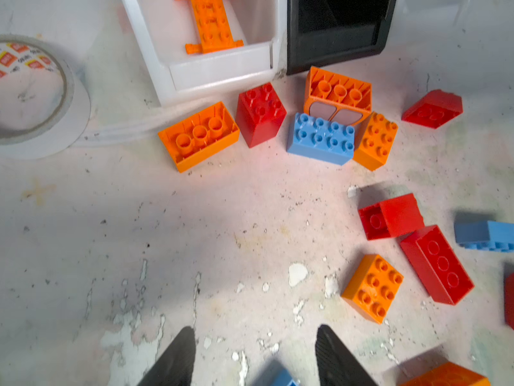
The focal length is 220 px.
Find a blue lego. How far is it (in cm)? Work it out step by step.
Pixel: (496, 236)
Edges: (496, 251), (499, 222)
Size in the image = sqrt((499 - 496)**2 + (251 - 222)**2) = 29 px
Real size ~ 2.8 cm
Distance = focal length * real size / size in the image = 220 * 2.8 / 29 = 21.2 cm
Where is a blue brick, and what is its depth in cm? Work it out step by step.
Pixel: (321, 140)
Edges: (289, 131), (354, 147)
Size in the image = sqrt((354 - 289)**2 + (147 - 131)**2) = 67 px
Real size ~ 6.6 cm
Distance = focal length * real size / size in the image = 220 * 6.6 / 67 = 21.7 cm
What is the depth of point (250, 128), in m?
0.196
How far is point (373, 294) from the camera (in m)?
0.190
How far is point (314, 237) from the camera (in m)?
0.211
